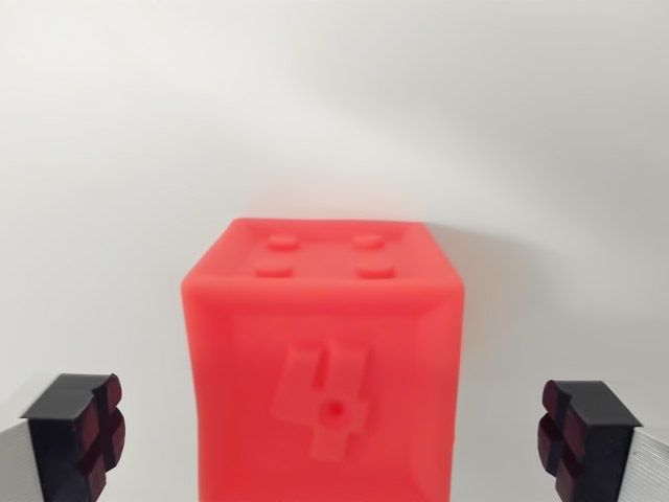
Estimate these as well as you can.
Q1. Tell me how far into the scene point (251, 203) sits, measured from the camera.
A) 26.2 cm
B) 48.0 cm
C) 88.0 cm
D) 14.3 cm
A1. D

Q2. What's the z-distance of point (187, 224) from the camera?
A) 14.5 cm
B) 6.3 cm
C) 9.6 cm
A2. A

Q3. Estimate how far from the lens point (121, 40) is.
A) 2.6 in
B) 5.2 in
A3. B

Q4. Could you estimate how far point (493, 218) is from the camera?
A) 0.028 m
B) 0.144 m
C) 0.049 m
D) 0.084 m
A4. B

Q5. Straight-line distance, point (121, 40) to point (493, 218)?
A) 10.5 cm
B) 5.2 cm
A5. A

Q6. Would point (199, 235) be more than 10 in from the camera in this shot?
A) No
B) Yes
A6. A

